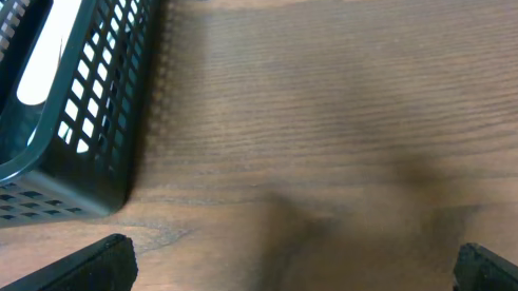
The straight-line distance between the gripper tips and the black basket at pixel <45, 153> is 0.11 m.
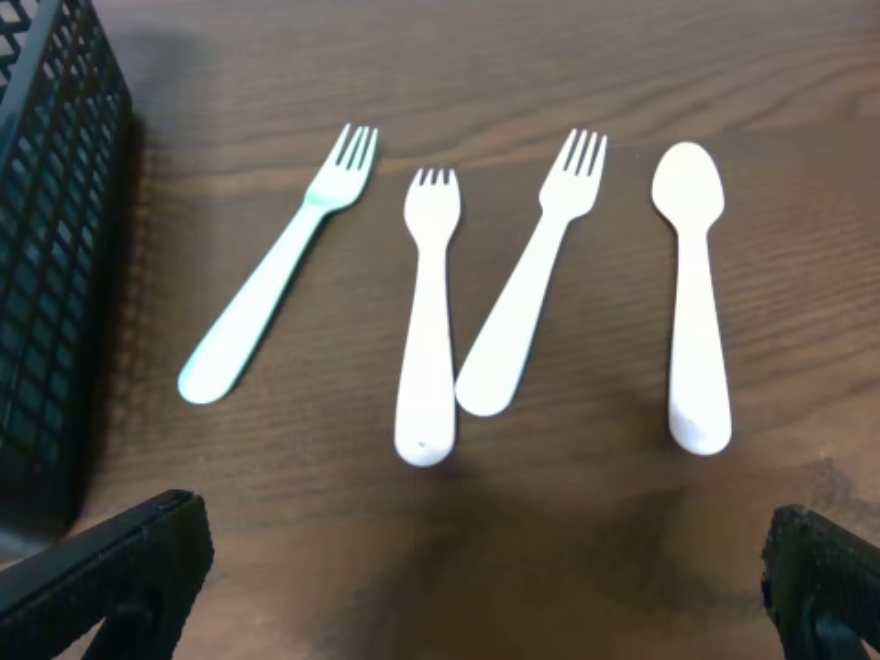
The straight-line distance between the gripper tips and the white plastic utensil at pixel <684, 189> is 0.24 m.
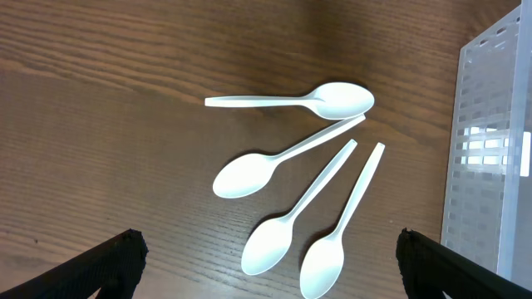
The straight-line distance between the gripper tips and the white spoon at pixel <341, 100> is 0.21 m.
